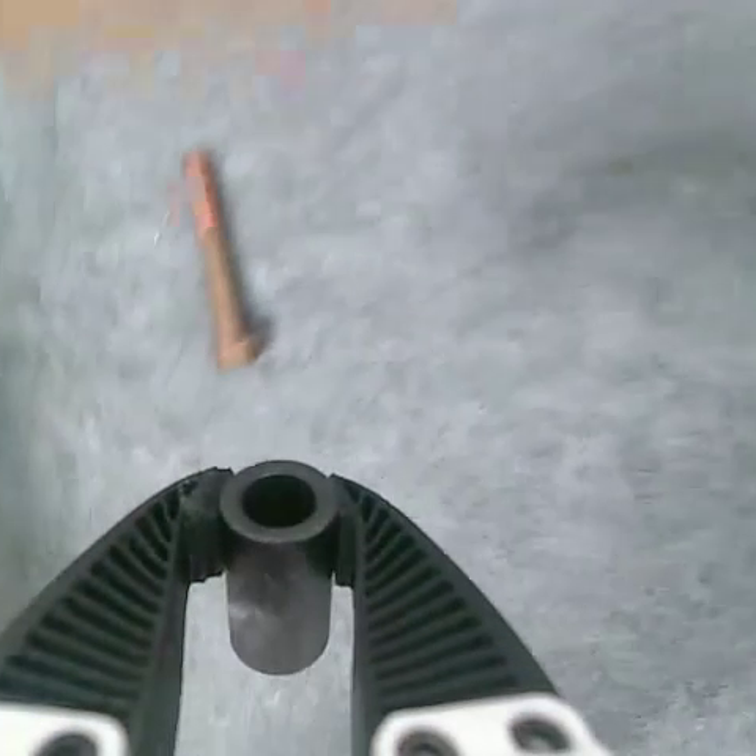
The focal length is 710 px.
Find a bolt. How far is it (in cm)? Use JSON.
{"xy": [218, 260], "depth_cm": 25.6}
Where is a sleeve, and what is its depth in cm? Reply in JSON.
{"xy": [277, 575], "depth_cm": 11.7}
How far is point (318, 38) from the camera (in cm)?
25.1
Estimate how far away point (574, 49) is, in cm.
24.4
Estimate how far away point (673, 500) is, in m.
0.26
